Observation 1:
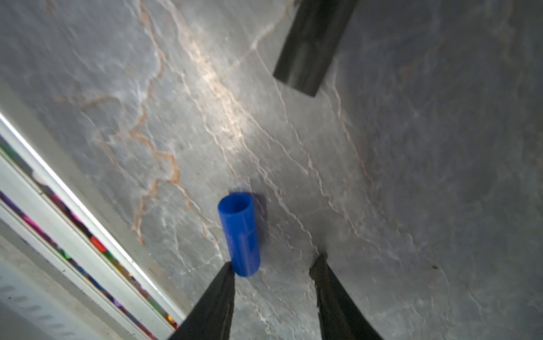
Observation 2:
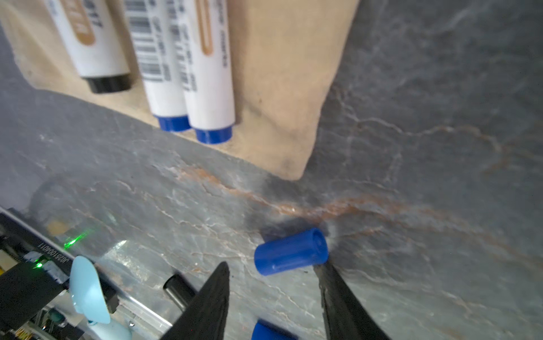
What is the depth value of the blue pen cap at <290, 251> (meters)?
0.08 metres
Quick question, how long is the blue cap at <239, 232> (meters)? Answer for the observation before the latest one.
0.04 metres
